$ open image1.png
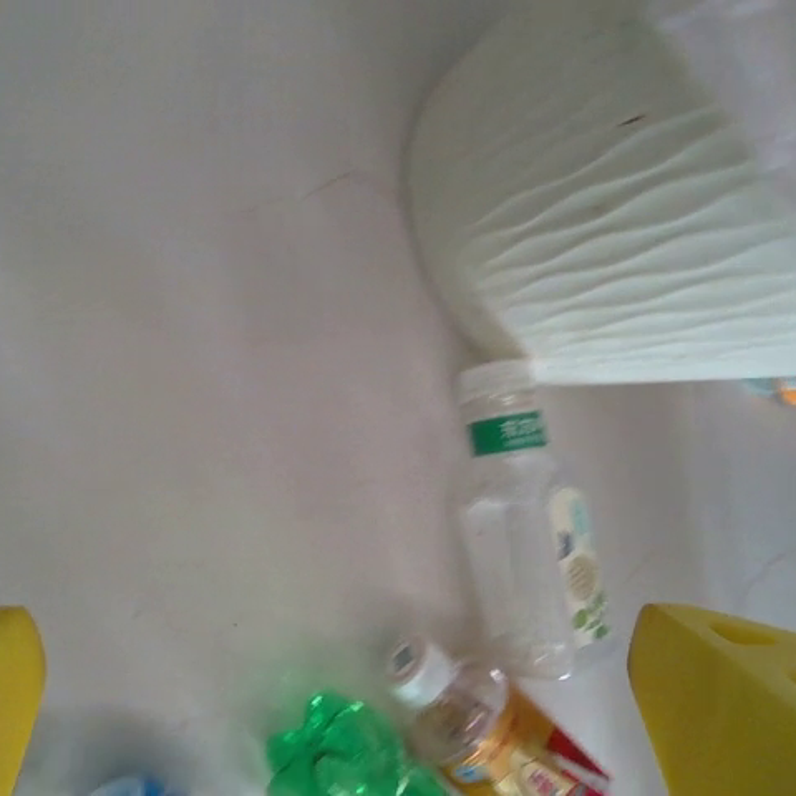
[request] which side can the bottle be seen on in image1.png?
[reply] right
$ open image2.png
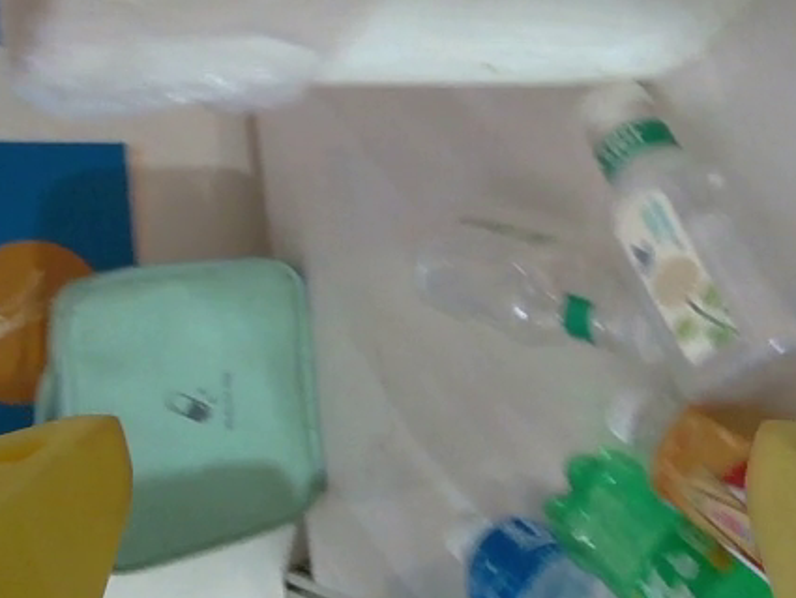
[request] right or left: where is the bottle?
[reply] right
